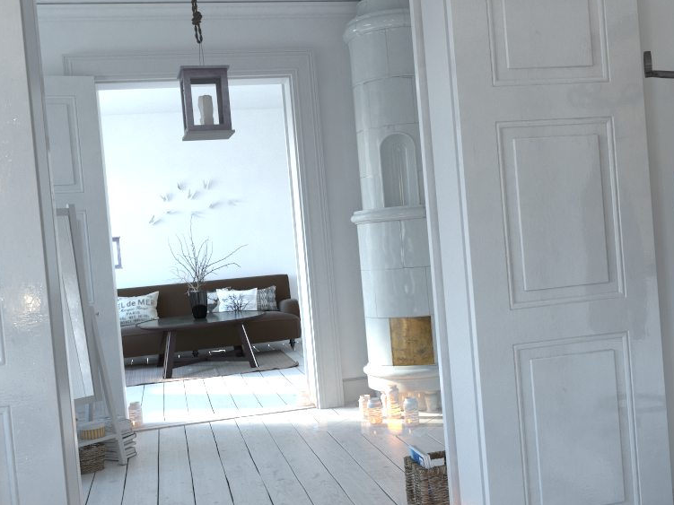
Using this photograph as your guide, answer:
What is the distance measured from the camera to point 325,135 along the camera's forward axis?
5.61 metres

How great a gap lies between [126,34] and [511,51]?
3479 mm

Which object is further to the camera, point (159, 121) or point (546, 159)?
point (159, 121)

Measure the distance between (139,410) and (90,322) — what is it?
1063 mm

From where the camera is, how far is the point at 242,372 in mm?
7466

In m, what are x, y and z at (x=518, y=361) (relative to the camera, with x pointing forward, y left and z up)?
(2.56, -0.59, -0.35)

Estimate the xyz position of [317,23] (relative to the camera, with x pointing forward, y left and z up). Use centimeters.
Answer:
(560, 14, 160)

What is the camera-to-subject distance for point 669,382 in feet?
9.08

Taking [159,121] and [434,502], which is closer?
[434,502]

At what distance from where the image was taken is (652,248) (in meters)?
2.66

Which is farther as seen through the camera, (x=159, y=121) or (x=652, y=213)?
(x=159, y=121)

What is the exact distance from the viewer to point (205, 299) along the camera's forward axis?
802 centimetres

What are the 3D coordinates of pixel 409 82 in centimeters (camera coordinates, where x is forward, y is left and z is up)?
(514, -47, 109)

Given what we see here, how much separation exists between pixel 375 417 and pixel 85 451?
1680 millimetres

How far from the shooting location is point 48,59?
5.22m

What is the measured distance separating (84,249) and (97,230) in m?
0.15

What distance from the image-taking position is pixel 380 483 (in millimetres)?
3712

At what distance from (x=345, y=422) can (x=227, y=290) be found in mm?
4176

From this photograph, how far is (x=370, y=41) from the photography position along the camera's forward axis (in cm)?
519

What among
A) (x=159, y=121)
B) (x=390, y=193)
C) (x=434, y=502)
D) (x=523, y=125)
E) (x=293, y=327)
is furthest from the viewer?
(x=159, y=121)

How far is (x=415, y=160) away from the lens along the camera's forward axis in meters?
5.14

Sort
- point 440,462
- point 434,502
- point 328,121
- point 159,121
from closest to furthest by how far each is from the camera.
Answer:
point 434,502
point 440,462
point 328,121
point 159,121

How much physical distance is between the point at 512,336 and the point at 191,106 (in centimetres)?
198
